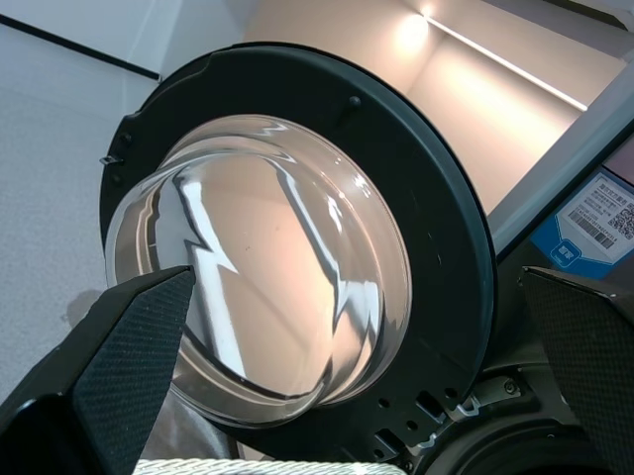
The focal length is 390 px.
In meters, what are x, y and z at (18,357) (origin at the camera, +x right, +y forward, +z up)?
(-0.427, 0.552, -0.167)

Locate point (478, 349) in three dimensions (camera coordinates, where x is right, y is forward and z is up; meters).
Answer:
(0.127, 0.299, -0.084)

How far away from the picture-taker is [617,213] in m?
0.269

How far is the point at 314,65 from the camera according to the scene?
0.276m

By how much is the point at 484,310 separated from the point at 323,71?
0.211 metres

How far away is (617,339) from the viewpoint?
0.257ft

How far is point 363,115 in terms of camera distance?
10.72 inches

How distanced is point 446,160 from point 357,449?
0.282 meters

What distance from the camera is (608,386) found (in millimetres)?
81

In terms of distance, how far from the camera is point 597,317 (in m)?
0.083

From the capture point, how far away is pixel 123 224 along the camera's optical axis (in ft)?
1.150

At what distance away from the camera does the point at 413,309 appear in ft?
1.008

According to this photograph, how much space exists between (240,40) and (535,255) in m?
0.810

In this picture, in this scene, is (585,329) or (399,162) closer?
(585,329)

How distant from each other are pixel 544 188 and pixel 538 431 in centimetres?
19.6

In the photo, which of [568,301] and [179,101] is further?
[179,101]

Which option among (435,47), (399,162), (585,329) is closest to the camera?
(585,329)

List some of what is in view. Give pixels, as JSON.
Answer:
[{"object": "round glass door", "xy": [267, 277]}]
